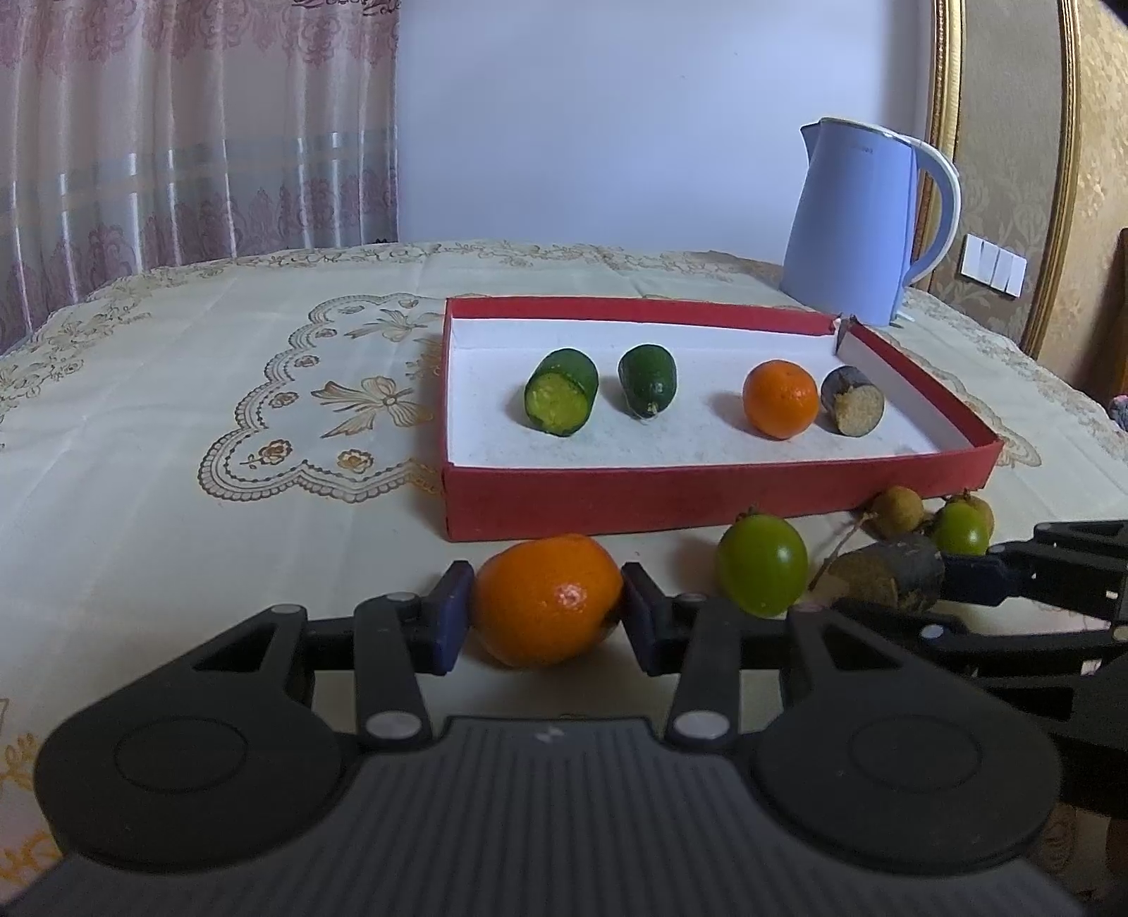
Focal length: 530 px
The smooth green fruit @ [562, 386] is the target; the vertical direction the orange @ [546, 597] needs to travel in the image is up.
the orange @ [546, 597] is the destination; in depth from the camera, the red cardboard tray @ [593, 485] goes closer
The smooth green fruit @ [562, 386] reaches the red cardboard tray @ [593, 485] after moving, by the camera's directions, 9 mm to the right, 41 mm down and 63 mm back.
